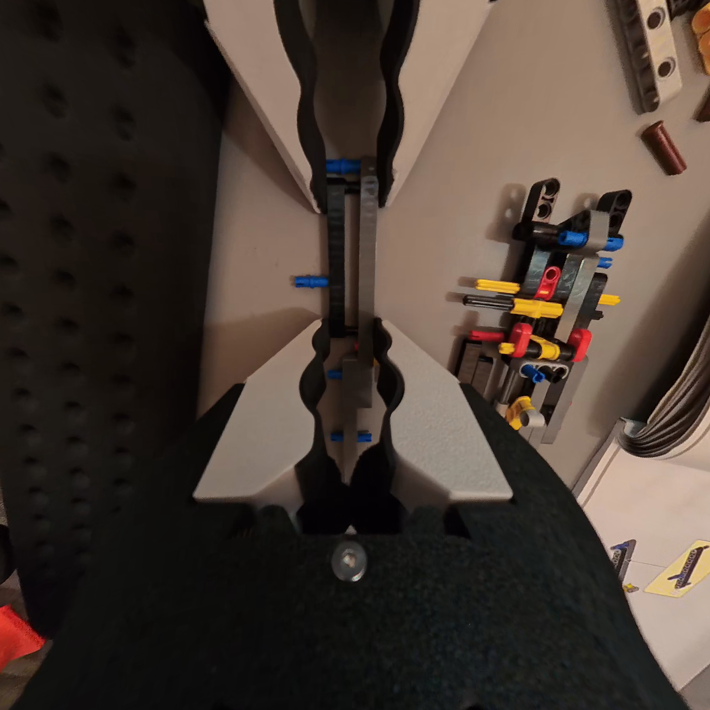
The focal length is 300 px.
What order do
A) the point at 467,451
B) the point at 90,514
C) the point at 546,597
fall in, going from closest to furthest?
the point at 546,597
the point at 467,451
the point at 90,514

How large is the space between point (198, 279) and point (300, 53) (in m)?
0.09

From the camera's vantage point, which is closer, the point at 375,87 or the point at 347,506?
the point at 375,87

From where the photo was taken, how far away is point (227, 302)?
0.15 meters

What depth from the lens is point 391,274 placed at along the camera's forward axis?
14.5 cm

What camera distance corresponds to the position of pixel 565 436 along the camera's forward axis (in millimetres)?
176

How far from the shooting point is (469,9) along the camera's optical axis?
0.07 meters

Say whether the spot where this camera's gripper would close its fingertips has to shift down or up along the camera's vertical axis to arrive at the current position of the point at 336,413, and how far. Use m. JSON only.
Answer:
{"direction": "down", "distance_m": 0.049}

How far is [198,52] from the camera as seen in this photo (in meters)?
0.10

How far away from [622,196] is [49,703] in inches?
8.04

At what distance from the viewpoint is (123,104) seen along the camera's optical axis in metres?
0.10

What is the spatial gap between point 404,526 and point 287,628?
25 millimetres

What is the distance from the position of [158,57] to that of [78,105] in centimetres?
3.4

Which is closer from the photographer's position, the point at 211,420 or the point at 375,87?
the point at 211,420

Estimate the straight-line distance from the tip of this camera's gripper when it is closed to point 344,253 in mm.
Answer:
35

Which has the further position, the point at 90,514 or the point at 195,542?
the point at 90,514

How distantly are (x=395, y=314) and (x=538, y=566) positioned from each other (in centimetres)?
11.6

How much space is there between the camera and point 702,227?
135 millimetres

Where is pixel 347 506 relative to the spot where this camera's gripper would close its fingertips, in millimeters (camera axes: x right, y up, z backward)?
(-4, -112, -39)

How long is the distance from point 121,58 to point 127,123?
18mm

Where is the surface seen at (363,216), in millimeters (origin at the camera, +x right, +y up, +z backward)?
(4, 61, -131)

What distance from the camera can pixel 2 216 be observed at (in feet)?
0.39

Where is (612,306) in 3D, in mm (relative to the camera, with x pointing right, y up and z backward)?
(128, 24, -149)

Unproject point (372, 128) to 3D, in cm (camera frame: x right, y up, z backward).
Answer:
(0.7, 9.4, -12.4)

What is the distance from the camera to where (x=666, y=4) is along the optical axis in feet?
0.34

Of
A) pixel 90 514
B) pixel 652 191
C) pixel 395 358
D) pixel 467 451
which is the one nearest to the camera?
pixel 467 451

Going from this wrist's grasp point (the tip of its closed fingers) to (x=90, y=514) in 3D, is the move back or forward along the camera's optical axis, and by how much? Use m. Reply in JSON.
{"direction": "forward", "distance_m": 0.022}
